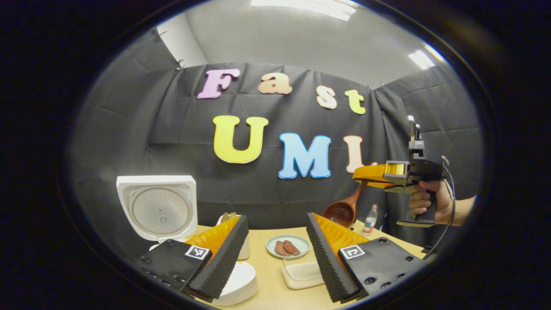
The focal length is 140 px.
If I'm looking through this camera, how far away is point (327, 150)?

Its depth is about 90.2 cm.

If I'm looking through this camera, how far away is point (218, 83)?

Its depth is about 83.7 cm.

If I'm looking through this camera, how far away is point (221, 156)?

Its depth is about 80.1 cm.

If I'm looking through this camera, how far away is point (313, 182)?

Its depth is about 88.2 cm.

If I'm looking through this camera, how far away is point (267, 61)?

Its depth is about 188.3 cm.

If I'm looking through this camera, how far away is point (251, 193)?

Its depth is about 82.2 cm.

